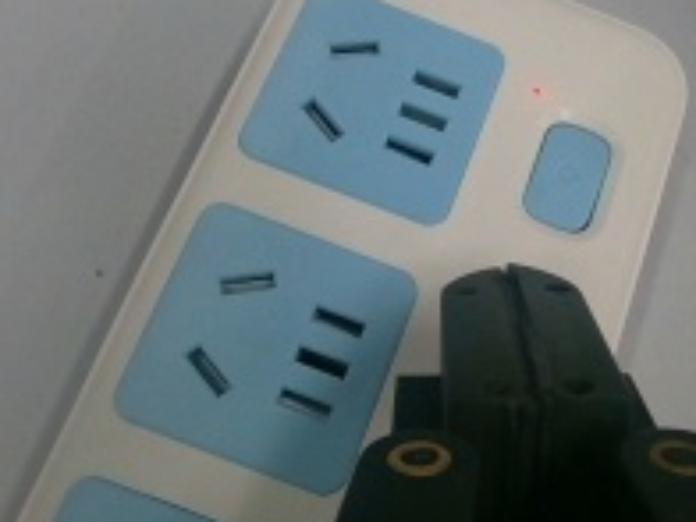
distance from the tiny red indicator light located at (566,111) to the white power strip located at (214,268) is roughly 6.2 cm
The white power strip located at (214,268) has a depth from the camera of 11.7 cm.
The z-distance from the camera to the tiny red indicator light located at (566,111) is 12.5 cm.
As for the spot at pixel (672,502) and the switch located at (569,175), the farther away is the switch located at (569,175).
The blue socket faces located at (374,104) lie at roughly 12.5 cm from the camera.
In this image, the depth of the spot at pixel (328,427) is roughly 11.0 cm.
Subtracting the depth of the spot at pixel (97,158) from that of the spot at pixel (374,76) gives -2.9 cm.
